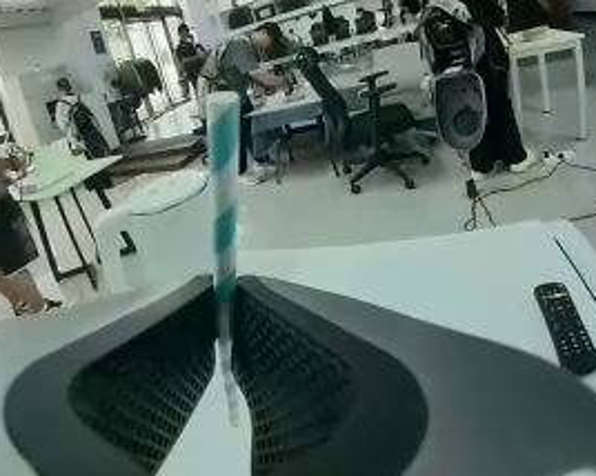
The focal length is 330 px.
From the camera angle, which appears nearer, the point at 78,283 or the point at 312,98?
the point at 78,283

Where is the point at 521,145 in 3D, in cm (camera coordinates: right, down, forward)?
(149.0, -50.5, 205.2)

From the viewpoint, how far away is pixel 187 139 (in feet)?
13.588

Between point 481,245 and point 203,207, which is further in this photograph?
point 481,245

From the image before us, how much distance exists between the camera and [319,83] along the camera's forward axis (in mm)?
2204

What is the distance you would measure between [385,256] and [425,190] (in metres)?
1.778

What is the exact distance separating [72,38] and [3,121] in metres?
1.743

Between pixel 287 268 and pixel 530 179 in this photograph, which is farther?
pixel 530 179

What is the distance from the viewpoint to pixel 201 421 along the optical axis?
1.418ft

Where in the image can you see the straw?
[223, 192]

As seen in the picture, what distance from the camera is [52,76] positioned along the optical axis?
3.780 meters

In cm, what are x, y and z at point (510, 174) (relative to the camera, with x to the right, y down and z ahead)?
(139.8, -33.0, 210.0)

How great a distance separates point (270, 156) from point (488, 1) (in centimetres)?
207.4

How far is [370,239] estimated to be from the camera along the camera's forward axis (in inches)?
78.04

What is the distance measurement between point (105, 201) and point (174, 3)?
4268 mm

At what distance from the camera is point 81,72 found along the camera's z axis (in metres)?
4.172

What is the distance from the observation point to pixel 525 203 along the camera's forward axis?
1.824 m

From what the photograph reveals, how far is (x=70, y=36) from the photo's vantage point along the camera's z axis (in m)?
3.871
